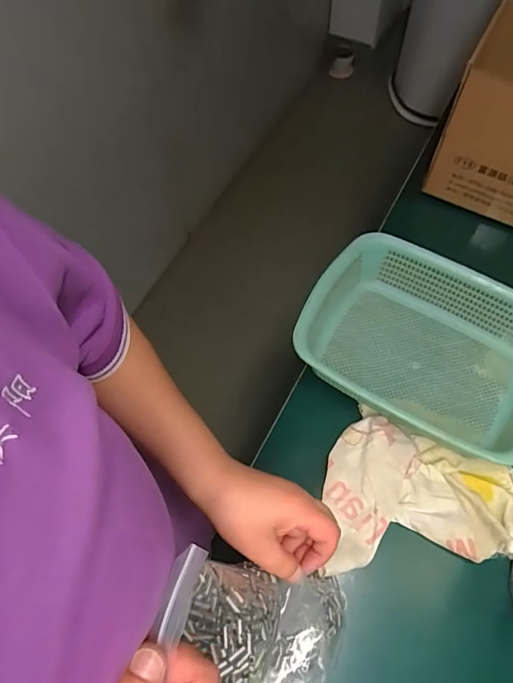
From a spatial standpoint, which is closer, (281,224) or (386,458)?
(386,458)

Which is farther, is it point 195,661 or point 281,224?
point 281,224

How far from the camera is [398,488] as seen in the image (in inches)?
19.69

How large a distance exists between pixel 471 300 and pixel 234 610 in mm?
485

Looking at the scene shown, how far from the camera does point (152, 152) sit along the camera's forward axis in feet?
6.13

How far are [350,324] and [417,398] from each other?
13.5 centimetres

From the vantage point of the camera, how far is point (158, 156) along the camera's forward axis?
187.8 cm

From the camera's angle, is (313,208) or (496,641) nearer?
(496,641)

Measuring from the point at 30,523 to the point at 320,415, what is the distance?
0.45m

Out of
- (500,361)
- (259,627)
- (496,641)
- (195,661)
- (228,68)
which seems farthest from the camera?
(228,68)

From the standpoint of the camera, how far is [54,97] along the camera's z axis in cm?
178.1

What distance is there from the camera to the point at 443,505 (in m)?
0.49

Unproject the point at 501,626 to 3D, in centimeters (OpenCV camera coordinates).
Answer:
(26.0, 30.4, 44.0)

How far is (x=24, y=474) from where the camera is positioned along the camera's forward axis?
0.18 meters

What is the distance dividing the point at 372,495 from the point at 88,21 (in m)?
1.69

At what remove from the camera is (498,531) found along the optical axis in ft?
1.53

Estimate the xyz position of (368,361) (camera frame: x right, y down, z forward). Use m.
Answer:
(0.149, 0.030, 0.596)

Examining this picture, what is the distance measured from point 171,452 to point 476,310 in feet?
1.48

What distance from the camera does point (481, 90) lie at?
58.7 cm

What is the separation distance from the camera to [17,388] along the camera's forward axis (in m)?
0.19

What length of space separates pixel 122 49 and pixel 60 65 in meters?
0.24

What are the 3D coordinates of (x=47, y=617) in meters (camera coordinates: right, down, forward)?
(-0.079, 0.105, 0.165)

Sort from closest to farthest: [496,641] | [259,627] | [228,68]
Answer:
[259,627] → [496,641] → [228,68]
